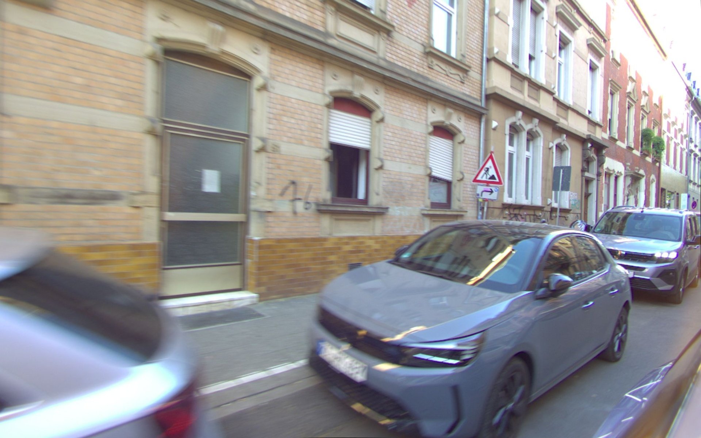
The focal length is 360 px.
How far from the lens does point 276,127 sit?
5.57 meters

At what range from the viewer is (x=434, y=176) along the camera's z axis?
29.7 ft

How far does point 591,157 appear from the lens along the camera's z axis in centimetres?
1564

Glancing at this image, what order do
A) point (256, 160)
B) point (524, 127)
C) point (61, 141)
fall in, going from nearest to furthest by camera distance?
point (61, 141), point (256, 160), point (524, 127)

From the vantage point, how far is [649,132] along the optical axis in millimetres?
20632

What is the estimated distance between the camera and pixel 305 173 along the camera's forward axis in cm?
594

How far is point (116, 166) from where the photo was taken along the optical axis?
4.24 metres

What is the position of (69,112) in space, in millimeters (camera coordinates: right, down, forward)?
(-3015, -1076, 3954)

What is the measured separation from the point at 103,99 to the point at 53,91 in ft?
1.46

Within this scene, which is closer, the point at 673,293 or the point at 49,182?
the point at 49,182

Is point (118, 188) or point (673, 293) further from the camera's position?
point (673, 293)

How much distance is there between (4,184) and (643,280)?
9729 mm

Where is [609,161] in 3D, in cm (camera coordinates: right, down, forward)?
(1208, -236, 1658)

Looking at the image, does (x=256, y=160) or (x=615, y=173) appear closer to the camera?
(x=256, y=160)

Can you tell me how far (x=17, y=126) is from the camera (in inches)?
145

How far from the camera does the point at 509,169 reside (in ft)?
33.1

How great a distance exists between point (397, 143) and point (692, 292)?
23.9 ft

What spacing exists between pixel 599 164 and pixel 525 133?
7.43 m

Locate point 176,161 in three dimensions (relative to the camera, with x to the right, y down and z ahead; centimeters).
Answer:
(-225, -68, 481)

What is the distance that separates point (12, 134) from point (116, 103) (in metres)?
1.02

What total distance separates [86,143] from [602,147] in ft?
60.1

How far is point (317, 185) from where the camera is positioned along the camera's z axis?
6.07 metres

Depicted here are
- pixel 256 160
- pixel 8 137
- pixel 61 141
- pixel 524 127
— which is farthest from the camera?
pixel 524 127
